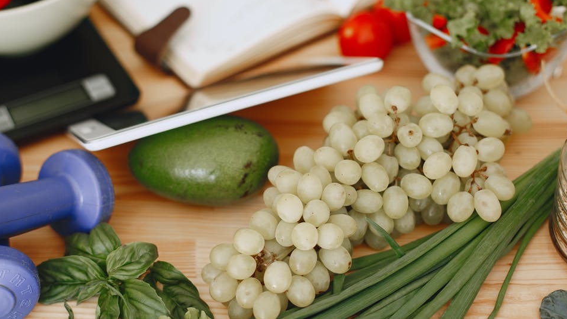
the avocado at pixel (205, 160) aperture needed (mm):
61
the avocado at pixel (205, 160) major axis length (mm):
109
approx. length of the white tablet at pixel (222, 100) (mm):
234
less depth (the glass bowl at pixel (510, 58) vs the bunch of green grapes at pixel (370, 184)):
bunch of green grapes
